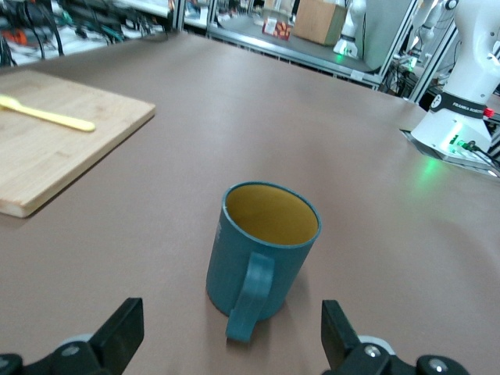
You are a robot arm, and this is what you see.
**Question:** If you faced the camera, which of your ears, right or left, would be farther from the board near (55, 141)?
**Answer:** left

**Question:** Should a centred tool travel away from or towards the right side of the frame to grab the board near (55, 141)?
**Answer:** away from

